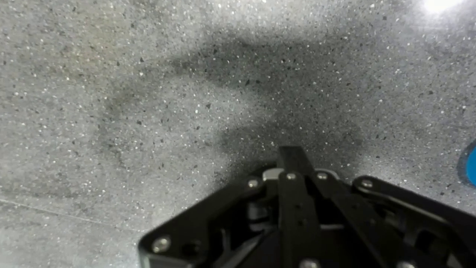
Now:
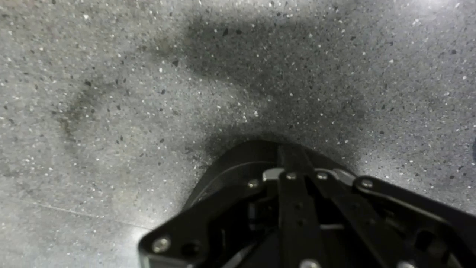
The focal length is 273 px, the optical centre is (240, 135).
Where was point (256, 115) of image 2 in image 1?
[272, 145]
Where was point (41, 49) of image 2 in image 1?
[105, 98]
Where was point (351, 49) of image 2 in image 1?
[347, 92]
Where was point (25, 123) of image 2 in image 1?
[86, 154]
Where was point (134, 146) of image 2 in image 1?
[172, 171]
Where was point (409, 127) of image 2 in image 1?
[400, 152]
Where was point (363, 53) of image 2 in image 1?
[357, 95]
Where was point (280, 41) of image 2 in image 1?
[290, 87]
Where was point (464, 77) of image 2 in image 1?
[442, 112]
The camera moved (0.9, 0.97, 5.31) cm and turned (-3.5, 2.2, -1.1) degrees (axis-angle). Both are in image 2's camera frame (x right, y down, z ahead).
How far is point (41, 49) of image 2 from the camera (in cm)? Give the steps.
In image 1: (105, 98)
Lens distortion: small
With the camera's turn undone = (105, 98) rotated by (3.5, -2.2, 1.1) degrees = (91, 77)
Shift in x = 91 - 41 = 50 px
Pixels from centre = 91 - 240 = -149 px
Depth = (focal length * move right - pixels from centre * move ahead) / shift = (273 * 0.9 - (-149) * 5.31) / 50 = (245.7 - (-791.19)) / 50 = 1036.89 / 50 = 20.7 cm
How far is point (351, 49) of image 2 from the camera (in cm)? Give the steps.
In image 1: (347, 92)
Lens distortion: small
With the camera's turn undone = (347, 92) rotated by (3.5, -2.2, 1.1) degrees = (337, 77)
Shift in y = 77 - 49 = 28 px
Pixels from centre = 77 - 135 = -58 px
Depth = (focal length * move down - pixels from centre * move ahead) / shift = (273 * 0.97 - (-58) * 5.31) / 28 = (264.81 - (-307.98)) / 28 = 572.79 / 28 = 20.5 cm
